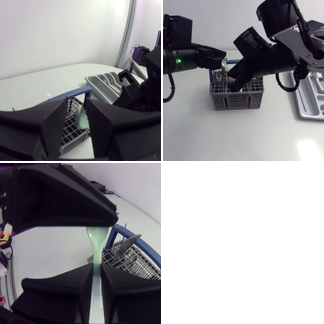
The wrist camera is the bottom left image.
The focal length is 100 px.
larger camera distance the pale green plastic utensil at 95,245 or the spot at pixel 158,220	the spot at pixel 158,220
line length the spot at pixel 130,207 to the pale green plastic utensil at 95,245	73.9 centimetres
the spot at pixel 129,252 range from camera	26.5 centimetres
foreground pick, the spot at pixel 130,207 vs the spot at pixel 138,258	the spot at pixel 138,258
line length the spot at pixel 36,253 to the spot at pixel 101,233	41.6 centimetres
